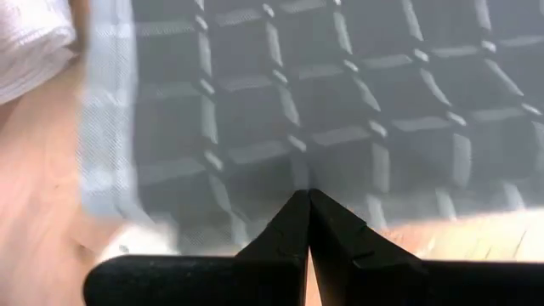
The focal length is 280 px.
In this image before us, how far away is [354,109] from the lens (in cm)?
12.2

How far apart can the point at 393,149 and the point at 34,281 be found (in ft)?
0.588

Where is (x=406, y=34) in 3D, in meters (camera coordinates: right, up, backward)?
(0.062, 0.057, -0.128)

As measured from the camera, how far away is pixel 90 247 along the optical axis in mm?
131

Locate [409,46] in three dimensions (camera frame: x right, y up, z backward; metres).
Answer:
(0.063, 0.051, -0.128)

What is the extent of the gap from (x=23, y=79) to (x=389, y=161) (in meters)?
0.169

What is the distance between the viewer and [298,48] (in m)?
0.125

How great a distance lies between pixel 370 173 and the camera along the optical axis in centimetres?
12.0

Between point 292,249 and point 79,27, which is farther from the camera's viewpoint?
point 79,27

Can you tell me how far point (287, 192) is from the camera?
0.384 ft

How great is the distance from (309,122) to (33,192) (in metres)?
0.137

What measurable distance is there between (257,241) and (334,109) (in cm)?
7.6

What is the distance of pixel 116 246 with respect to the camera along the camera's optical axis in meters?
0.130

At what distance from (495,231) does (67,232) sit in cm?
20.5

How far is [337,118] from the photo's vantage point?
121mm

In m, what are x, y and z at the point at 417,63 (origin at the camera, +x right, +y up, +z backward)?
(0.067, 0.043, -0.127)

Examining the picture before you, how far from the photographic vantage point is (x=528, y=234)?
12.9cm

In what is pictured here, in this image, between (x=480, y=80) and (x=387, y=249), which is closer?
(x=387, y=249)

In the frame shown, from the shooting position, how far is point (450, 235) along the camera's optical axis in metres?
0.130

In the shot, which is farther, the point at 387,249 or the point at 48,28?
the point at 48,28

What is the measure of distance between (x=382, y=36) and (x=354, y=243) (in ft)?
0.342
